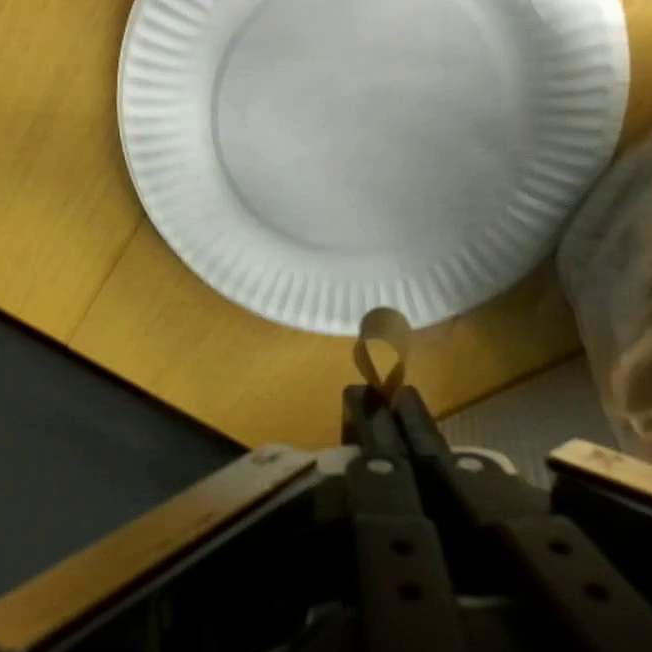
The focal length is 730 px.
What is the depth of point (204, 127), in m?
0.357
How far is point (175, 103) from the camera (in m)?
0.349
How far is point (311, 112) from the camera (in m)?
0.348
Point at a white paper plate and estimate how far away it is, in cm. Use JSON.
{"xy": [369, 138], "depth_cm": 35.1}
